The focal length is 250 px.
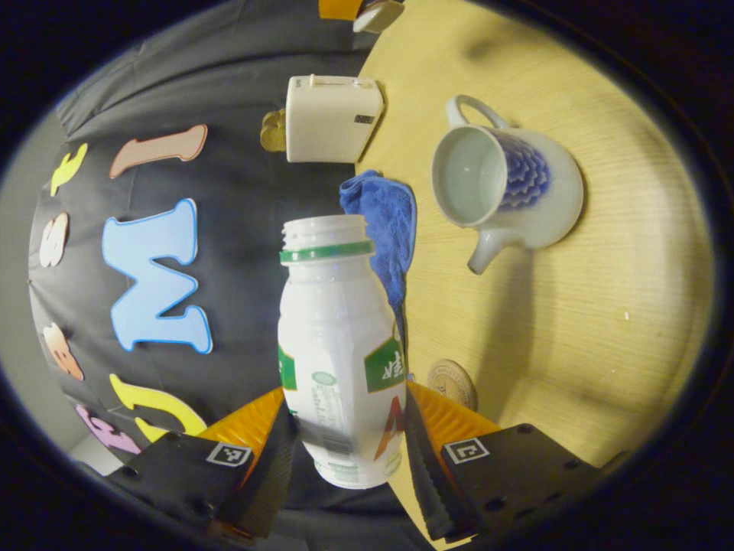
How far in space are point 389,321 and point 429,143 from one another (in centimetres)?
27.9

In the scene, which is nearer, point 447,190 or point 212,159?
point 447,190

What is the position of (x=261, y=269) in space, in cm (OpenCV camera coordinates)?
(-22.0, -1.5, 48.0)

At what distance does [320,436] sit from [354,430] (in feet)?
0.068

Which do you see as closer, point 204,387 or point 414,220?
point 414,220

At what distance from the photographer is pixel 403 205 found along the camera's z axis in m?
0.324

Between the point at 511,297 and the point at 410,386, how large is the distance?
0.398ft

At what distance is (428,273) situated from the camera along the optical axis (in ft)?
0.989

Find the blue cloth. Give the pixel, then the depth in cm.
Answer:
[387,223], 36.0 cm

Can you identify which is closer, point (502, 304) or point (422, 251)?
point (502, 304)

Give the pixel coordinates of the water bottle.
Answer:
(338,360)

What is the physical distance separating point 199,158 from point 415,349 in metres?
0.663

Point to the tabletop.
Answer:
(616, 306)

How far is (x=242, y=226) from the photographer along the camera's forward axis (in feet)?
1.540

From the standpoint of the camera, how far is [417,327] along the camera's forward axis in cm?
33.0

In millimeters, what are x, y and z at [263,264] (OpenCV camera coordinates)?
(-218, -28, 482)

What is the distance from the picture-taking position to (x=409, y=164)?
0.316 metres

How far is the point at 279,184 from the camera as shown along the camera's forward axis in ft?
1.624

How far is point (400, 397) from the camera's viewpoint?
0.333 ft

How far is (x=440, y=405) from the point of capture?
0.105m
